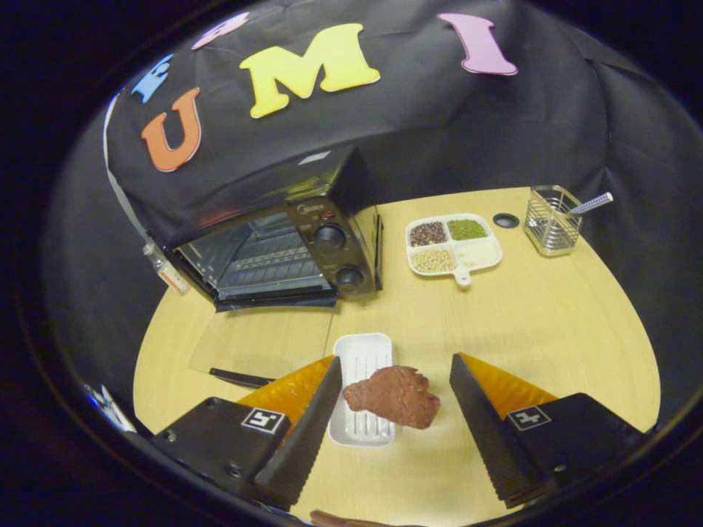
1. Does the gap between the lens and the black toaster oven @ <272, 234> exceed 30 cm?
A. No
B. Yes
B
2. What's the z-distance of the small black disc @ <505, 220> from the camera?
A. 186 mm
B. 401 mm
B
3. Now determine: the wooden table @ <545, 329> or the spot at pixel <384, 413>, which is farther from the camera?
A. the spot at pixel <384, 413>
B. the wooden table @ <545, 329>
B
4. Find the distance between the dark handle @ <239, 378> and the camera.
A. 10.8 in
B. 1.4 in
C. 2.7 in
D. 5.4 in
A
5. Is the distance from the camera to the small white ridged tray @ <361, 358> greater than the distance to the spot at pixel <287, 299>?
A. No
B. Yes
A
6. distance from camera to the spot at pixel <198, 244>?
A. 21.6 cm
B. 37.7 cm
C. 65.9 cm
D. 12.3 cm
B
